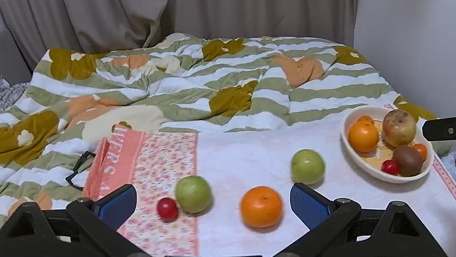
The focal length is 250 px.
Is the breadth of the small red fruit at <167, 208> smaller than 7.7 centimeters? Yep.
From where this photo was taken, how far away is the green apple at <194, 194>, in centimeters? 33.8 centimeters.
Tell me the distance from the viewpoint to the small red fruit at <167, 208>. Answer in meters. 0.342 meters.
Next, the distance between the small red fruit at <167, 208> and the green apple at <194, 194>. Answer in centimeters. 4.5 centimeters.
